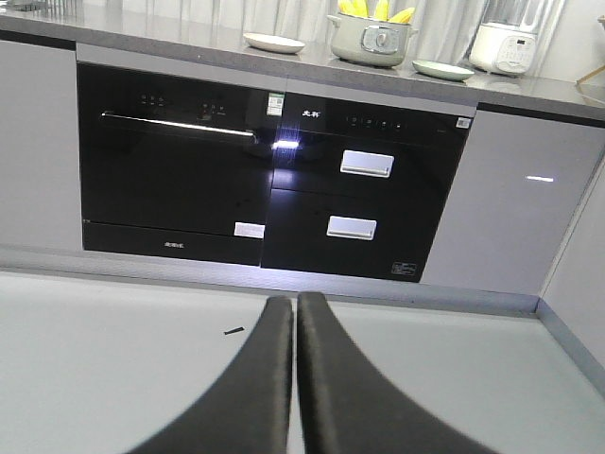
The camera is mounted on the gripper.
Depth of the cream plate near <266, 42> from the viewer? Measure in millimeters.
About 1389 millimeters.
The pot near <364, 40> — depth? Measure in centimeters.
I'd estimate 140.3 centimeters.
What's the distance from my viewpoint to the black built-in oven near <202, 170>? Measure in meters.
The depth is 1.453 meters.
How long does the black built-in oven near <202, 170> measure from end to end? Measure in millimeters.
Maybe 1152 millimeters.
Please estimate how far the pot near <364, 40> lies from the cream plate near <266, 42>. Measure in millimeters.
About 292 millimeters, straight-line.
